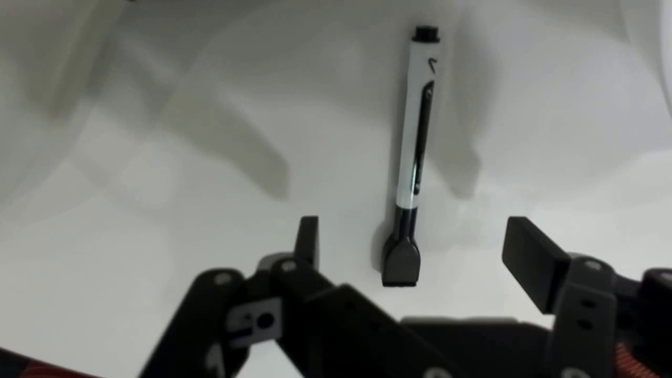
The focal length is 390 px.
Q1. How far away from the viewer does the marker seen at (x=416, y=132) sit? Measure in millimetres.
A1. 163

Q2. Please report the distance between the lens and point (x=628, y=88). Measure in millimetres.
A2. 158

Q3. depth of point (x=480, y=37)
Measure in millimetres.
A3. 147

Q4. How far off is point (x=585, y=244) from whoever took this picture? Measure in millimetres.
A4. 203

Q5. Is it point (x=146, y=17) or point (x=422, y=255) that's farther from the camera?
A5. point (x=422, y=255)

